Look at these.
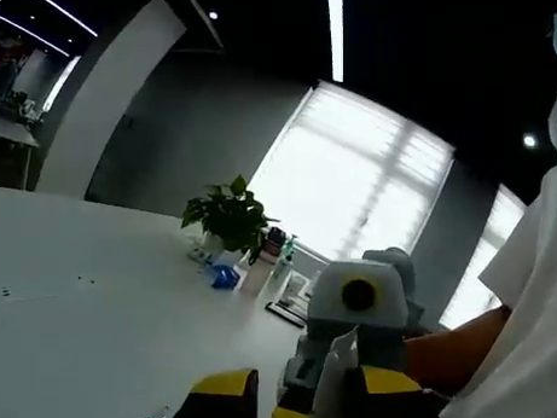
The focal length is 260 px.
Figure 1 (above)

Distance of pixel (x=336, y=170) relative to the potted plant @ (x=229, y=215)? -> About 1.71 meters
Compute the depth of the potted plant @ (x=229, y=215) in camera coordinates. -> About 0.99 meters
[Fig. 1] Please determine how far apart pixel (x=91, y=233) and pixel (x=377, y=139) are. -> About 2.55 meters
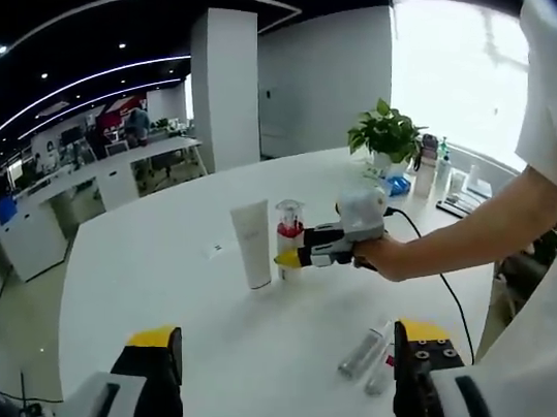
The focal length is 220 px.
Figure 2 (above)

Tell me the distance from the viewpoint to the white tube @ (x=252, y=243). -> About 0.32 meters
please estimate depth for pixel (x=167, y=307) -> About 0.35 meters
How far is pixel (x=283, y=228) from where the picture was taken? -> About 0.36 meters
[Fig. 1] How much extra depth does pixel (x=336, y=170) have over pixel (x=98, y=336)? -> About 2.16 meters
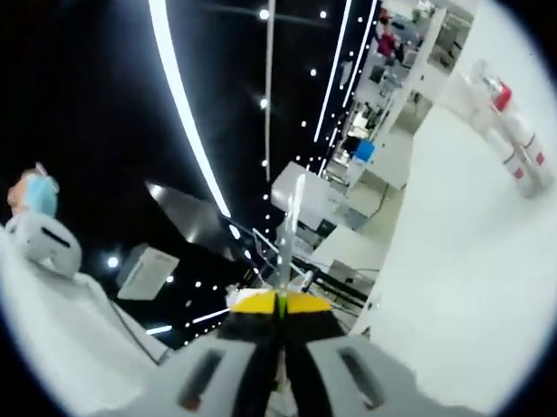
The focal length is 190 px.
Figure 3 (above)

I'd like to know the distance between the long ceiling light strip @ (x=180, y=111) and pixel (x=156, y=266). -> About 2.08 meters
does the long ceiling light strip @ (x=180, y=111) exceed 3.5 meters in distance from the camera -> No
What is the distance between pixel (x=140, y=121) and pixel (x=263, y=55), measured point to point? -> About 1.97 meters
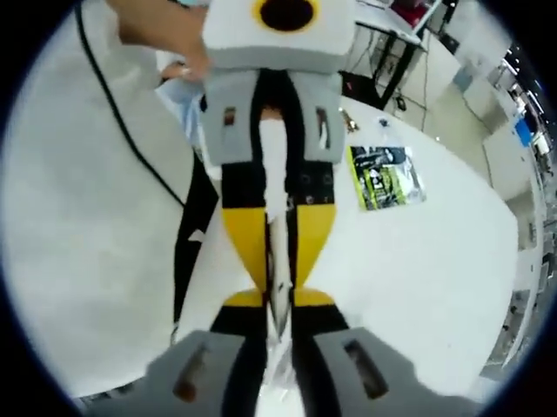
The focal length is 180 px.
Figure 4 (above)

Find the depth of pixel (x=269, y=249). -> About 0.09 meters
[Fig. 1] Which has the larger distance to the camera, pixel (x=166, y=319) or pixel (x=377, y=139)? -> Pixel (x=377, y=139)
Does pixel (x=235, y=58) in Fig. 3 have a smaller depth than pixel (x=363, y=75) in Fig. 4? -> No
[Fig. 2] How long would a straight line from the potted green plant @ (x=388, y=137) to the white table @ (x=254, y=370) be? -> About 0.96 meters
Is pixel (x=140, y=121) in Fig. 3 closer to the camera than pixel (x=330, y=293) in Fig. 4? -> No
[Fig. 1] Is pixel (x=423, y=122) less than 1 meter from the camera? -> No
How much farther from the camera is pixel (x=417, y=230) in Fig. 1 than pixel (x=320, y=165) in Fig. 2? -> 1.14 meters
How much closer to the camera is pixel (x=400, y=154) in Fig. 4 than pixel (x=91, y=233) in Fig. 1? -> 0.36 meters
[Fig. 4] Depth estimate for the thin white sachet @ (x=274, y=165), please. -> About 0.28 meters
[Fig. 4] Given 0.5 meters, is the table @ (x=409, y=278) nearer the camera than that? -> Yes
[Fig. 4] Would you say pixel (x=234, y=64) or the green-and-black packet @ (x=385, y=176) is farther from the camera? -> The green-and-black packet @ (x=385, y=176)
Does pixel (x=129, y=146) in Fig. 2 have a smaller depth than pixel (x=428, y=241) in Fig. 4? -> No
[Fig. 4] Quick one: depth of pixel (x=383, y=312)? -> About 0.22 meters
